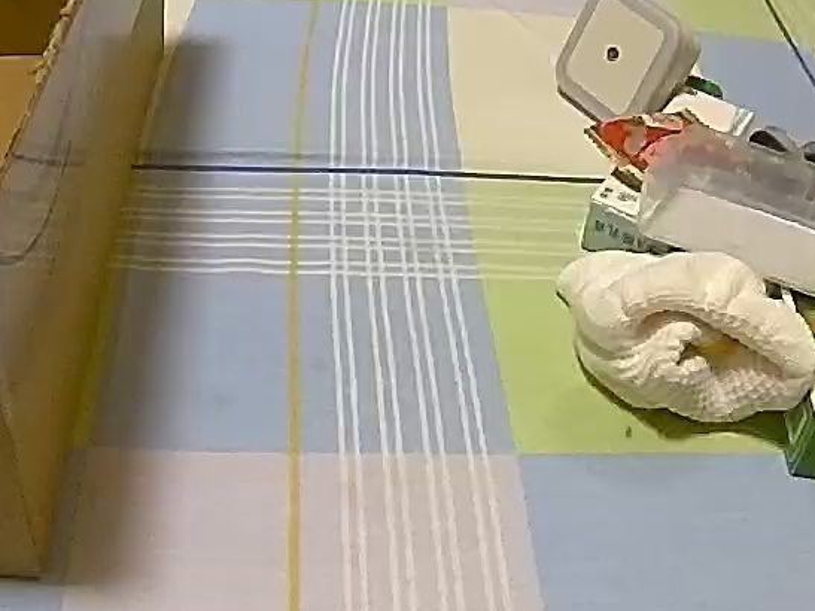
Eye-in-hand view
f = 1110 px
Check this for me: is the white cloth at column 686, row 333 narrower than 3.2 centimetres? Answer in JSON. -> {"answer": false}
Must the white cloth at column 686, row 333 go left or right to be in the horizontal centre of the picture? Answer in JSON. -> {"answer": "left"}
